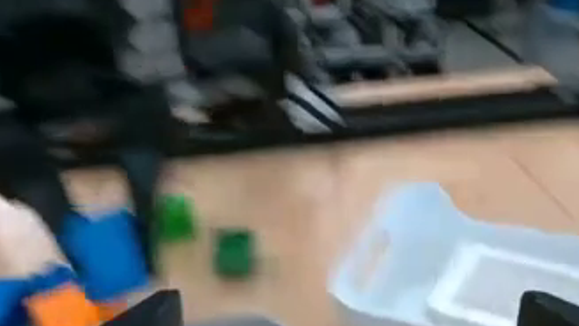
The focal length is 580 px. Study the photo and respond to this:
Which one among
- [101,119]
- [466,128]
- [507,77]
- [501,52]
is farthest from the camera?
[501,52]

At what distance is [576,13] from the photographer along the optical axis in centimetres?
359.0

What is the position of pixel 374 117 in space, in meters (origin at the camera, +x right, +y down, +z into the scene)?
(0.096, -0.049, 0.653)

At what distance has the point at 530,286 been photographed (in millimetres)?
296

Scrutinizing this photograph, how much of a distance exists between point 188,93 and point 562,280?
217 millimetres

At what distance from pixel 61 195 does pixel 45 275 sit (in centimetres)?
19.5

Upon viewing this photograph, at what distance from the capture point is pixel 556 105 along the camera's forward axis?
0.63 m

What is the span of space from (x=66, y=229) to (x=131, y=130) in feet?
0.17

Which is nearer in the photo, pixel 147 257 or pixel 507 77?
pixel 147 257

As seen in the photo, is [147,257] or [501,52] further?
[501,52]

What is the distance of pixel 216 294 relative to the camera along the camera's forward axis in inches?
16.33

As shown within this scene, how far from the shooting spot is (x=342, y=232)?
18.62 inches

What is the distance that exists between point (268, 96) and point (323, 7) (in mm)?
1961

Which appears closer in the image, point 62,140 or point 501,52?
point 62,140

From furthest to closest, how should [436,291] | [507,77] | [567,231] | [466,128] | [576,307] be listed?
[507,77] > [466,128] > [567,231] > [436,291] > [576,307]

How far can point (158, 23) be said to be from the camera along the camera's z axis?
2.65 metres

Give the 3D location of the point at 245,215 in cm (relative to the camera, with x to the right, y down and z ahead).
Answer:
(-4.0, 4.8, 51.6)

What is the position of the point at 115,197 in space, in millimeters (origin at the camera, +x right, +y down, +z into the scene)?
(-172, 35, 570)

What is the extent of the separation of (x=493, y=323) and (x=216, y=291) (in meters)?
0.21

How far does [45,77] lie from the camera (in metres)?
0.26

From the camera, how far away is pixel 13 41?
23.8 centimetres

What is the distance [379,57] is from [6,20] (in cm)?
207.7

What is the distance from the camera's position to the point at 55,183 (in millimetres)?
249
